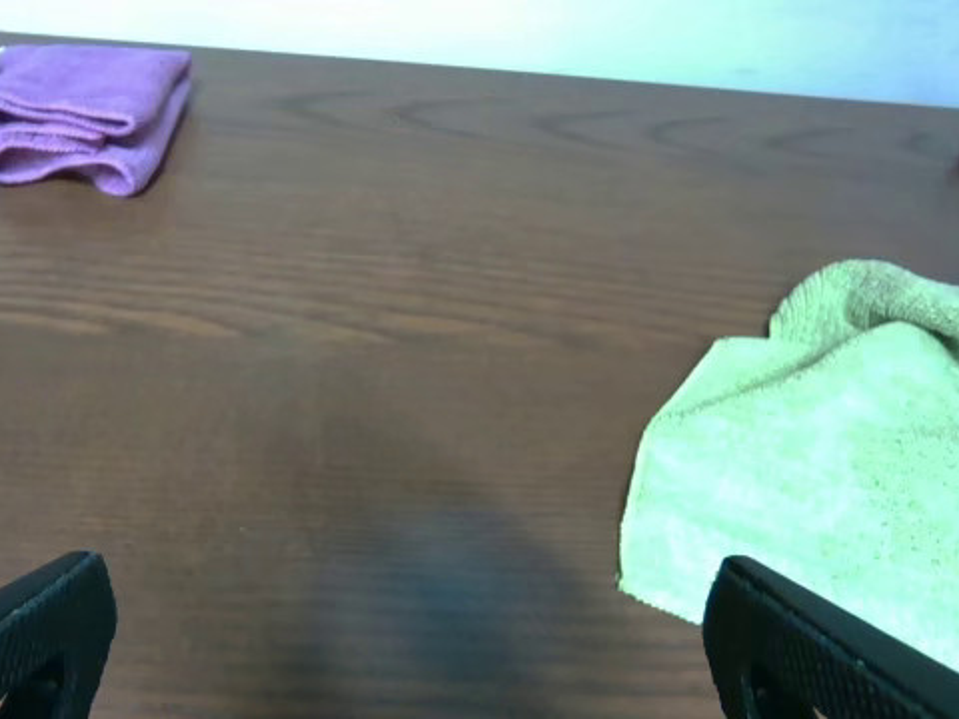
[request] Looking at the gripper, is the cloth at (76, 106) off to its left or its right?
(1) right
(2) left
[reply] (2)
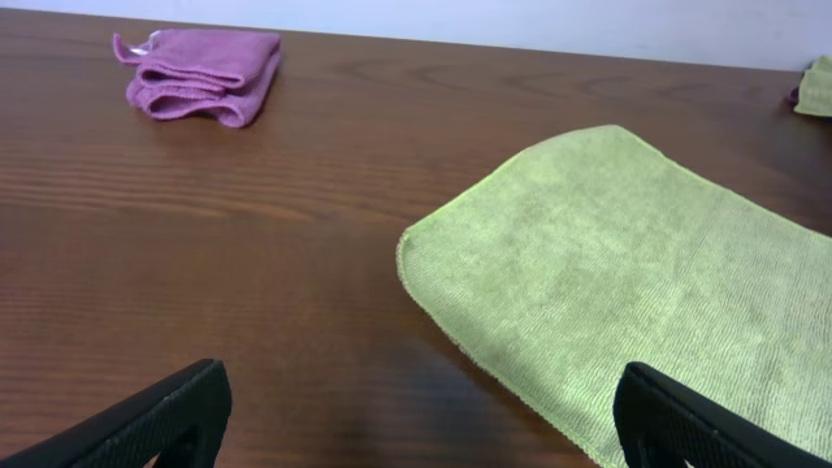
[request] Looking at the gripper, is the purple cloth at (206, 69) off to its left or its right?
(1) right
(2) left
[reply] (2)
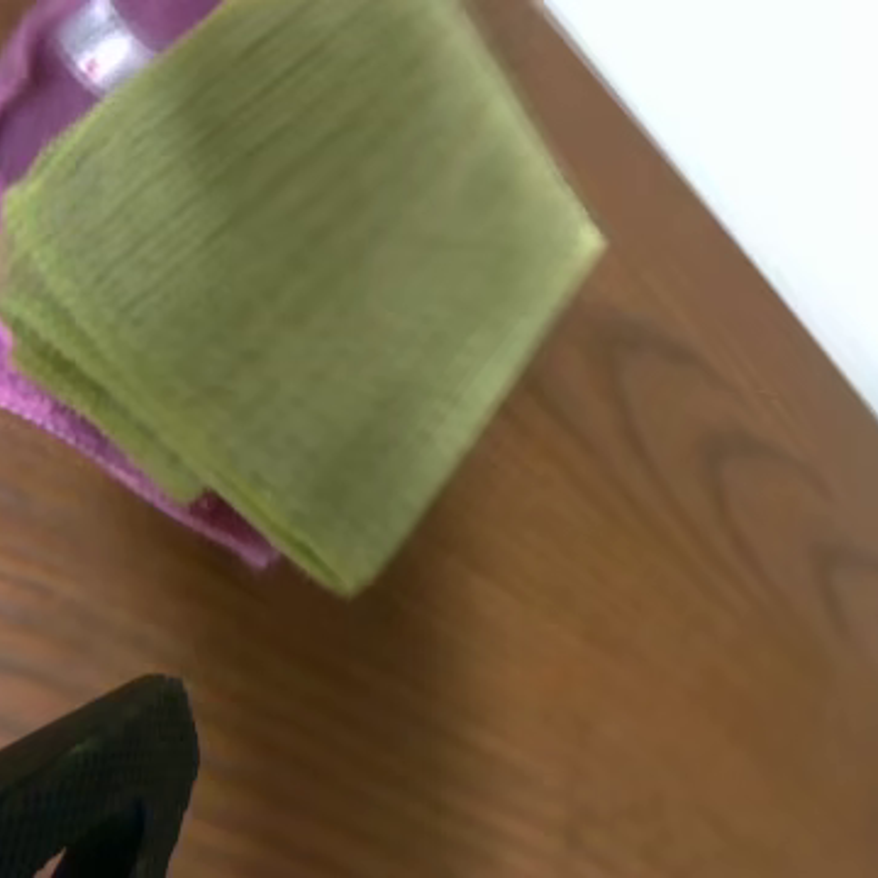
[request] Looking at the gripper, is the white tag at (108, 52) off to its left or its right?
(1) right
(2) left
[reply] (2)
